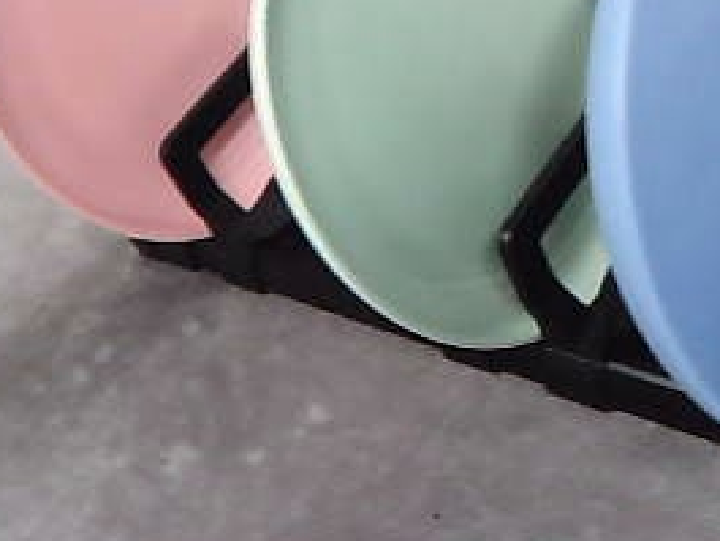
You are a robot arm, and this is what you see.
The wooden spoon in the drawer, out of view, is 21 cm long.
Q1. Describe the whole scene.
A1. Pink, green and blue plates stand upright in a row, held by a black rack. The rack rests on a mottled grey surface, and the plates are cut off by the edges of the photo.

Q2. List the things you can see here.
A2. Three plates, a black rack, a mottled surface

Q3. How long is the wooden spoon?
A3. 21 cm

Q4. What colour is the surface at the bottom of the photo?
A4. The surface is grey.

Q5. How far does the camera sit from the green plate near (444, 39)? I need it in mm. Reply in plain English.
A5. In this image, the depth of the green plate near (444, 39) is roughly 442 mm.

Q6. Give the depth of point (430, 23) relative to the camera. I need it in mm. Reply in plain English.
A6. The range from the camera to point (430, 23) is 437 mm.

